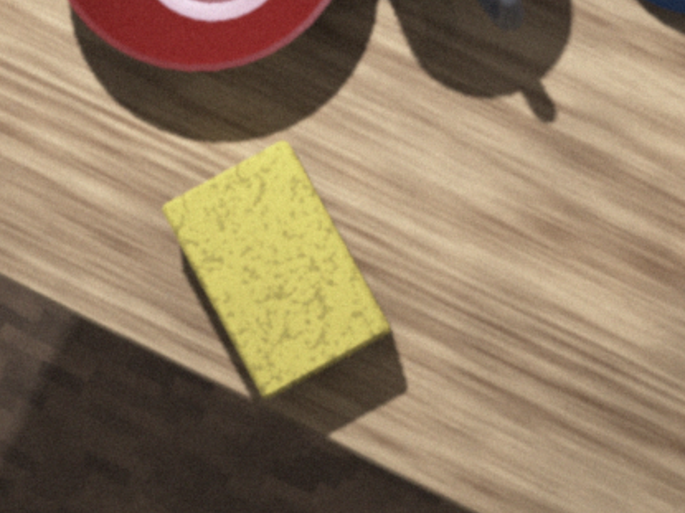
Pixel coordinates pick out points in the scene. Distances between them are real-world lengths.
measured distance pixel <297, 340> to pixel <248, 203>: 6.6 cm
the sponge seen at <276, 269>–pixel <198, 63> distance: 9.9 cm
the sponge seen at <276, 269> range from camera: 54.1 cm
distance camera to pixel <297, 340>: 53.8 cm
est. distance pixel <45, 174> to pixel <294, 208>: 13.0 cm
